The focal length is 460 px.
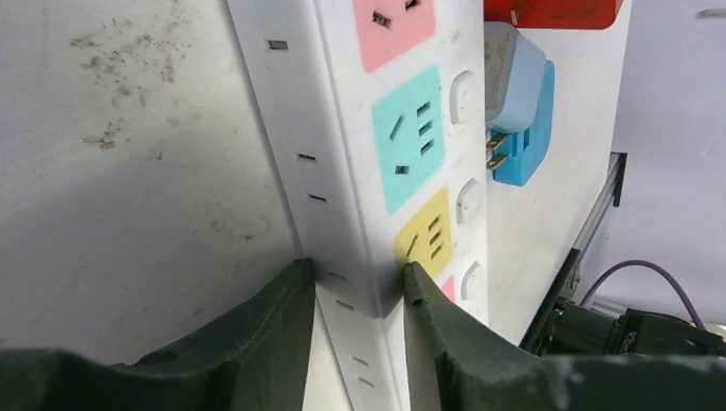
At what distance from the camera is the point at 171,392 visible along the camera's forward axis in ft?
0.156

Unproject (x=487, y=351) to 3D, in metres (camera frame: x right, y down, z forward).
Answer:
(0.021, 0.024, 0.075)

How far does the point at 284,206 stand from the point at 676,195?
0.676 m

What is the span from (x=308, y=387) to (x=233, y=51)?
121 mm

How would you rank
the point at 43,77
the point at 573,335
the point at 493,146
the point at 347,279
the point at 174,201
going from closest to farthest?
the point at 43,77 < the point at 174,201 < the point at 347,279 < the point at 493,146 < the point at 573,335

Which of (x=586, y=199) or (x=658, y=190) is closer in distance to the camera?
(x=586, y=199)

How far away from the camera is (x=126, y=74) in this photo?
9.5 centimetres

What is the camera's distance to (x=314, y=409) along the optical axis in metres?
0.178

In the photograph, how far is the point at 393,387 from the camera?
0.548ft

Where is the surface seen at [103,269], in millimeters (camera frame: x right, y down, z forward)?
(-57, 14, 100)

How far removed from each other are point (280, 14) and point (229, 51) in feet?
0.069

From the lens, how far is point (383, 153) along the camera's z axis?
0.124 metres

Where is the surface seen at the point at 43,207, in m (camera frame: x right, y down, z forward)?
(-0.061, 0.000, 0.089)

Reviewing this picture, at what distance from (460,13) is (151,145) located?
0.094 m

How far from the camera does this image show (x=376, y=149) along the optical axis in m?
0.120

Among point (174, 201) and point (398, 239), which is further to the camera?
point (398, 239)

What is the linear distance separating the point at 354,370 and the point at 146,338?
0.084 meters

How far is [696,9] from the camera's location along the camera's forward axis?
50.3 cm

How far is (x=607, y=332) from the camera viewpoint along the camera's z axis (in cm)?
44.1

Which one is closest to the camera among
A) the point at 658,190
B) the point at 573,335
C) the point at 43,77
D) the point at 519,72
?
the point at 43,77

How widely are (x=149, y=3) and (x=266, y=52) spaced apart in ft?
0.083

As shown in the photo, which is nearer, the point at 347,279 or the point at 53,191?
the point at 53,191

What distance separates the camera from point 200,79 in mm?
108
